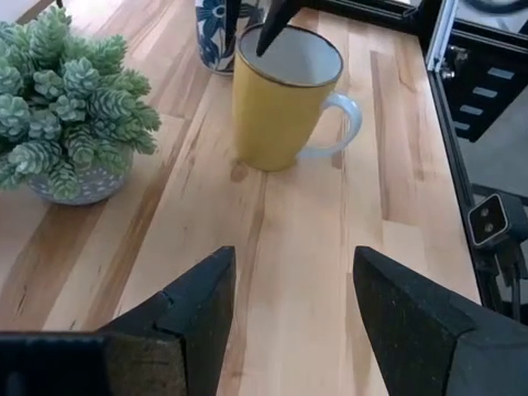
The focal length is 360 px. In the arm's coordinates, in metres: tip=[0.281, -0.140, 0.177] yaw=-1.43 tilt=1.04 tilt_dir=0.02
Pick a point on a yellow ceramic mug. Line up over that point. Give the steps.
Yellow ceramic mug: at (276, 119)
Spot straight below the gripper: (231, 389)
Error right in the image ≈ 0.018 m
Error up in the image ≈ 0.201 m
Image right, in the arm's axes = (cos(yaw), sin(yaw)) = (cos(-1.43), sin(-1.43)) = (0.140, -0.990)
Image up, in the arm's axes = (-sin(yaw), cos(yaw)) = (0.990, 0.140)
Move = error right × image right + error up × image up = 0.018 × (0.140, -0.990) + 0.201 × (0.990, 0.140) = (0.202, 0.010) m
Goal = tip + move = (0.281, -0.140) + (0.202, 0.010) = (0.483, -0.130) m
Length of the move = √(0.202² + 0.010²) = 0.202 m
Lined up to begin with (within 0.02 m)? 0.202 ≥ 0.02, so no
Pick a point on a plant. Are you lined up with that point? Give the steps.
Plant: at (43, 121)
Spot straight below the gripper: (231, 389)
Error right in the image ≈ -0.136 m
Error up in the image ≈ 0.121 m
Image right, in the arm's axes = (cos(yaw), sin(yaw)) = (cos(-1.43), sin(-1.43)) = (0.140, -0.990)
Image up, in the arm's axes = (-sin(yaw), cos(yaw)) = (0.990, 0.140)
Move = error right × image right + error up × image up = -0.136 × (0.140, -0.990) + 0.121 × (0.990, 0.140) = (0.101, 0.152) m
Goal = tip + move = (0.281, -0.140) + (0.101, 0.152) = (0.382, 0.012) m
Length of the move = √(0.101² + 0.152²) = 0.182 m
Lined up (within 0.02 m)? 0.182 ≥ 0.02, so no
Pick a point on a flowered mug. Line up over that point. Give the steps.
Flowered mug: at (217, 26)
Spot straight below the gripper: (231, 389)
Error right in the image ≈ -0.047 m
Error up in the image ≈ 0.358 m
Image right, in the arm's axes = (cos(yaw), sin(yaw)) = (cos(-1.43), sin(-1.43)) = (0.140, -0.990)
Image up, in the arm's axes = (-sin(yaw), cos(yaw)) = (0.990, 0.140)
Move = error right × image right + error up × image up = -0.047 × (0.140, -0.990) + 0.358 × (0.990, 0.140) = (0.348, 0.097) m
Goal = tip + move = (0.281, -0.140) + (0.348, 0.097) = (0.629, -0.043) m
Length of the move = √(0.348² + 0.097²) = 0.361 m
Lined up to begin with (within 0.02 m)? 0.361 ≥ 0.02, so no
